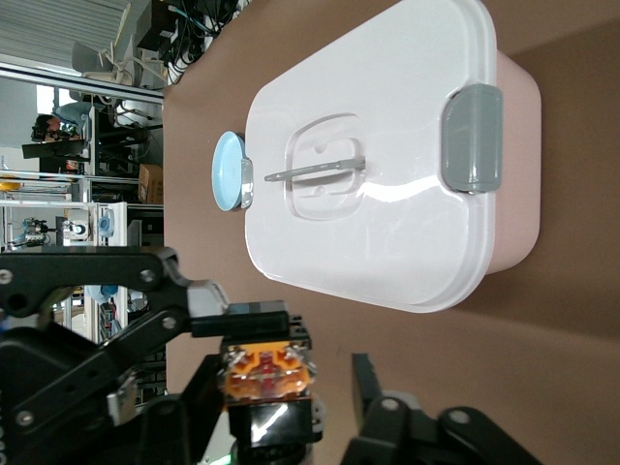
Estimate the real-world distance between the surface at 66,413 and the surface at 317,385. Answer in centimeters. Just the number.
55.3
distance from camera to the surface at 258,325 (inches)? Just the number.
5.8
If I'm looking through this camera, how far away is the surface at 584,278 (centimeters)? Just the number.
31.7
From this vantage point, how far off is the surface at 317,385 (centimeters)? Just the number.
63.6
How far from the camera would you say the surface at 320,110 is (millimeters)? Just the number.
366
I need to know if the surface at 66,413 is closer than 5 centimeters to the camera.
No
